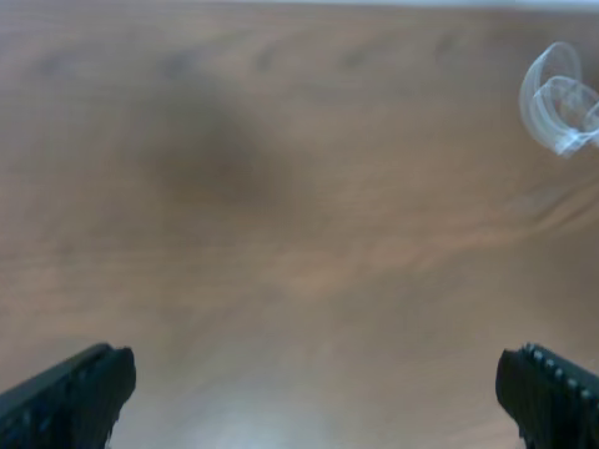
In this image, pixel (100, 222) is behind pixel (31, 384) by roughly 0.274 m.
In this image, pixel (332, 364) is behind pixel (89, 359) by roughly 0.266 m.
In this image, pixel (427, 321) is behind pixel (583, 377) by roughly 0.314 m.
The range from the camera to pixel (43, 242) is 0.334 m.
